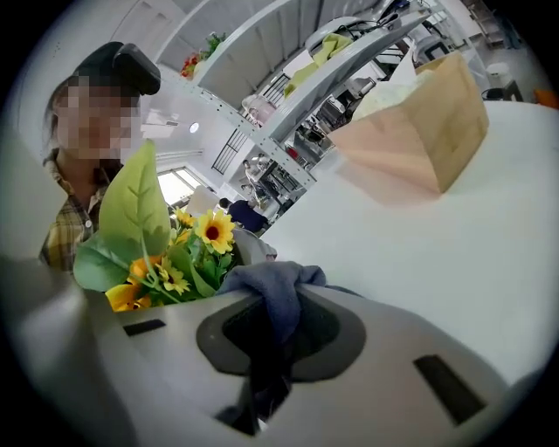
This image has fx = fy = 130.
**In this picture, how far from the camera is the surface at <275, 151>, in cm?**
49.0 cm.

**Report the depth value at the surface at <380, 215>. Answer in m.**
0.123 m.

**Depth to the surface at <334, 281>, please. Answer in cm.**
12.1 cm.

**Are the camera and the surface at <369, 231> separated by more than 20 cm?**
No.

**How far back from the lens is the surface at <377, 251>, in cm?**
10.1 cm.

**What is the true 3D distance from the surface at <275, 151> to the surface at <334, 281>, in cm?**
50.5 cm.

